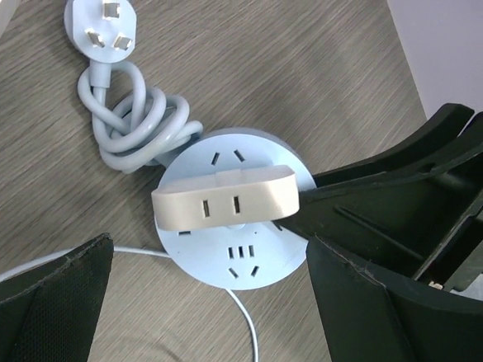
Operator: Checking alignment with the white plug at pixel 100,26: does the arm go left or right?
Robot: Compared with the jaws, the white plug at pixel 100,26 is off to the left.
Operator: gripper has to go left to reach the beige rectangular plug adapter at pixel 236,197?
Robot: No
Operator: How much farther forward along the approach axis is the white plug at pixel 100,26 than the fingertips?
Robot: Looking down the gripper's axis, the fingertips are behind the white plug at pixel 100,26 by 9.4 cm.
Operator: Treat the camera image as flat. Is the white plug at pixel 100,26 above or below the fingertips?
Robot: In the camera image, the white plug at pixel 100,26 is above the fingertips.
